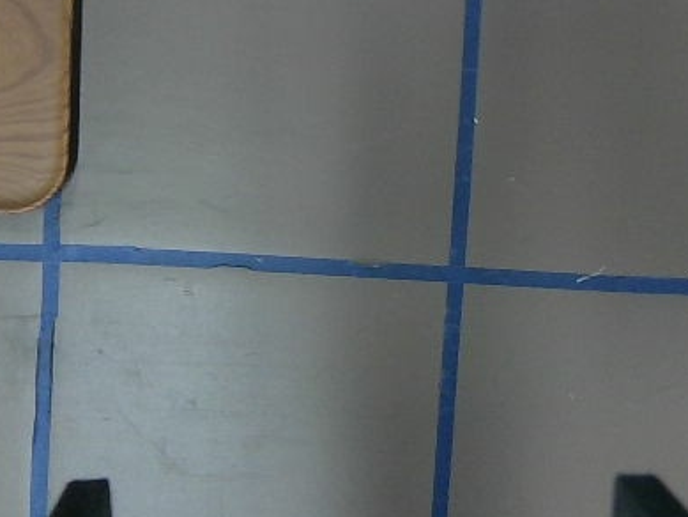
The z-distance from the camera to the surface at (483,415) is 510 mm.
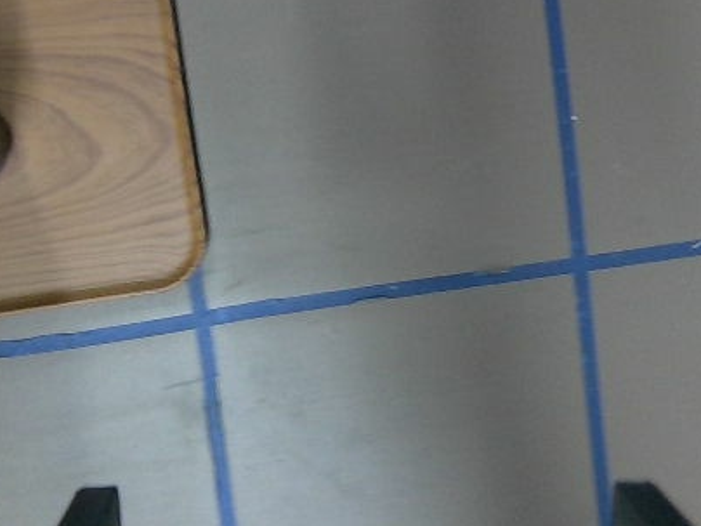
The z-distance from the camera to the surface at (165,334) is 509 mm.
